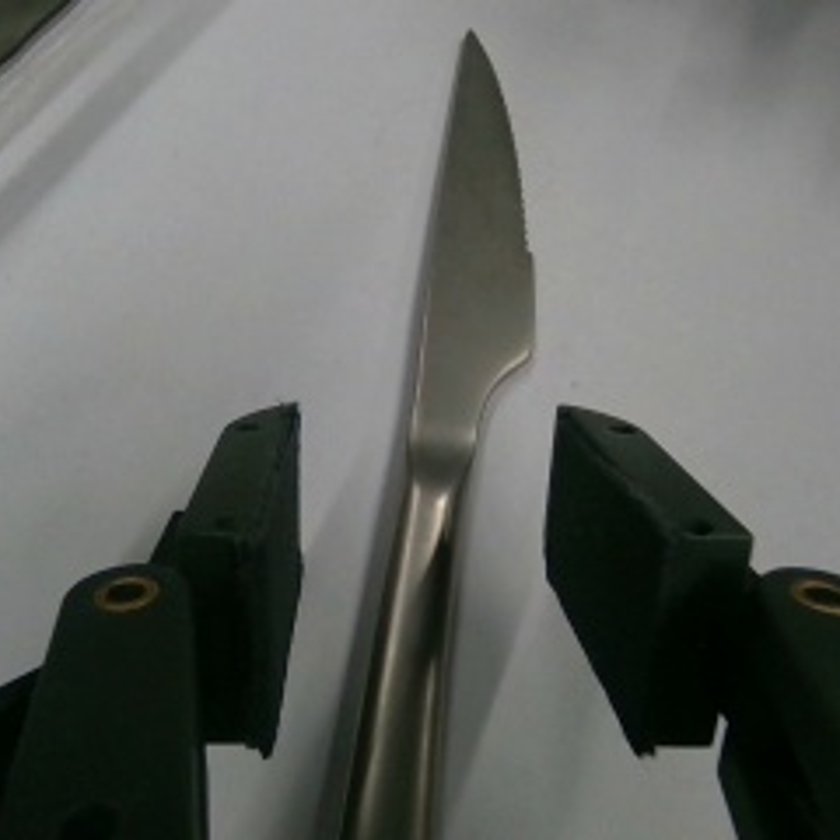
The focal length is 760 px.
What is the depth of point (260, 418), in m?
0.097
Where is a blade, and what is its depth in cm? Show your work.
Location: (481, 285)
Edge pixels: (427, 241), (525, 250)
Size in pixels = √((525 - 427)² + (250 - 241)²) = 98 px
Actual size ≈ 2.0 cm
Depth = focal length · actual size / size in pixels = 760 · 2.0 / 98 = 15.5 cm
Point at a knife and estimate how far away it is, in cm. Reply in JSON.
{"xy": [477, 341], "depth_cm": 14.1}
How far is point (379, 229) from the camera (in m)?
0.154
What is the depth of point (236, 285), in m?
0.144
